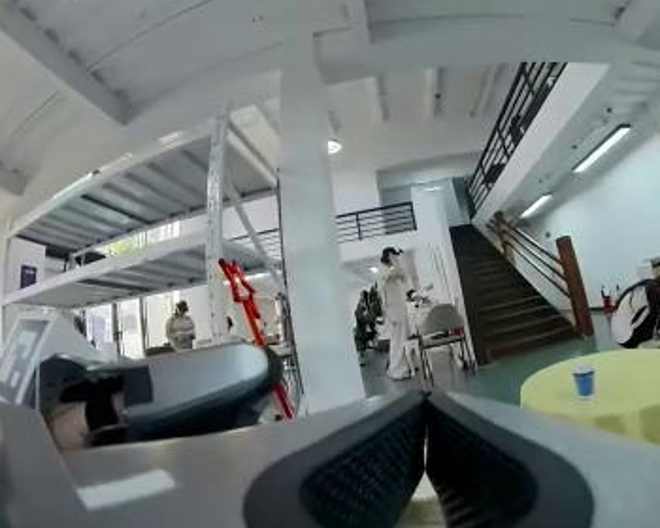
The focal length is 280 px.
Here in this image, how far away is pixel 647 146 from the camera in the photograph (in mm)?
1732

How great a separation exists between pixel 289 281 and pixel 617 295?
15.092 feet

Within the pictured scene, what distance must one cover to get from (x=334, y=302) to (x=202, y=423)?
3.683ft

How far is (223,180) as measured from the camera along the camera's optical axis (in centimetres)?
98.6

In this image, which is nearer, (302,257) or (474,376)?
(302,257)

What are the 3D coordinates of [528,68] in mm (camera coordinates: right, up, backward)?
(2298, 2520, -2495)

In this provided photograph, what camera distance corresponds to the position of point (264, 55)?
1657 millimetres

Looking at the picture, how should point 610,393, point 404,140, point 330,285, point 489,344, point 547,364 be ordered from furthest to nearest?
point 404,140 → point 489,344 → point 547,364 → point 330,285 → point 610,393

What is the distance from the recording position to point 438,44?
136.9 centimetres

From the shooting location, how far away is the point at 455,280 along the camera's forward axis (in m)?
2.850

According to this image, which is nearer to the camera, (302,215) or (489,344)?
(302,215)

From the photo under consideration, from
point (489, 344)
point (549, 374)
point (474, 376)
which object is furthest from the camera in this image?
point (489, 344)

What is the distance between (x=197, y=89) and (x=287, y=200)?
1.213m

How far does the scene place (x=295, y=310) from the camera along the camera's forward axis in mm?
1291

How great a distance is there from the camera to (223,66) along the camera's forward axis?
69.03 inches

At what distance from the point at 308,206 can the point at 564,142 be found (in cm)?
309.9

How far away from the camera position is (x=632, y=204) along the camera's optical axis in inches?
86.62

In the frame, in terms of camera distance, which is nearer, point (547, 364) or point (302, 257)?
point (302, 257)

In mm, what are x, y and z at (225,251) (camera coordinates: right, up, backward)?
(-368, 40, -1038)

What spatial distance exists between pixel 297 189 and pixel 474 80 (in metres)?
6.791

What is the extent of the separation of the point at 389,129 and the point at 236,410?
8.436m

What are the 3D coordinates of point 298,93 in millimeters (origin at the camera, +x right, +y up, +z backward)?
(-218, 926, -1482)

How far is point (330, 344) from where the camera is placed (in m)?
1.246
